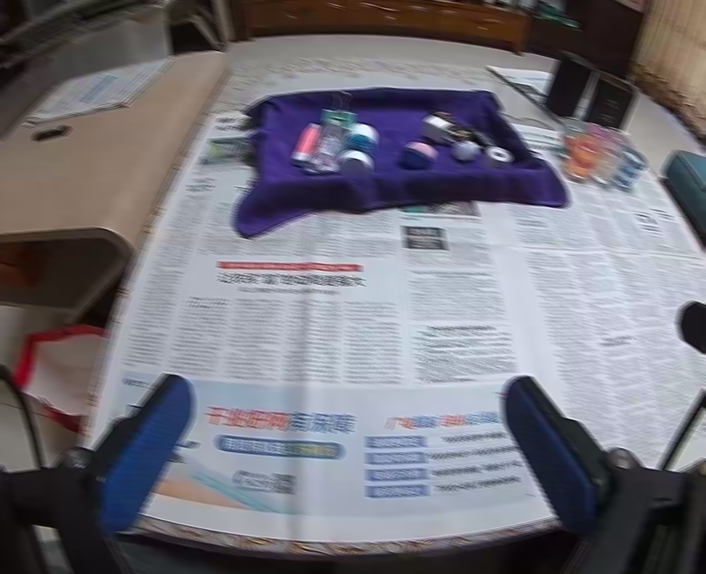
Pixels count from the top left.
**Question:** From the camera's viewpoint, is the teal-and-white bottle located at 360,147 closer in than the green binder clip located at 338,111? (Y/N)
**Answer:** Y

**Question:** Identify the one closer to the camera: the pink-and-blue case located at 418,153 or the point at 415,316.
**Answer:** the point at 415,316

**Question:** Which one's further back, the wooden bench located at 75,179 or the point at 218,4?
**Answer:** the point at 218,4

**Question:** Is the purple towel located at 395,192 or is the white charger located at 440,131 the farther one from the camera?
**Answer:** the white charger

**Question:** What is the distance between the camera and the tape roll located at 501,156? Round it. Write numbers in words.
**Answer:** forty-one centimetres

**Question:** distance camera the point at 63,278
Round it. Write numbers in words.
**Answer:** forty-five centimetres

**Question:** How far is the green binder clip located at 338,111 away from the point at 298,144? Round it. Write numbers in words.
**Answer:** seven centimetres

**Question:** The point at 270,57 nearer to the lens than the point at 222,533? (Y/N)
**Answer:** N

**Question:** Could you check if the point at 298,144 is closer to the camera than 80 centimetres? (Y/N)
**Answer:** Y

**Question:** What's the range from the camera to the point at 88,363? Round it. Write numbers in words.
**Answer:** forty-nine centimetres

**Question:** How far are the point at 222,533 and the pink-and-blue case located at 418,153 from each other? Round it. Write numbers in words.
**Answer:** forty-two centimetres

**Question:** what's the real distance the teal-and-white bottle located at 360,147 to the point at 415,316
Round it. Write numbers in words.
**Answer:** twenty centimetres

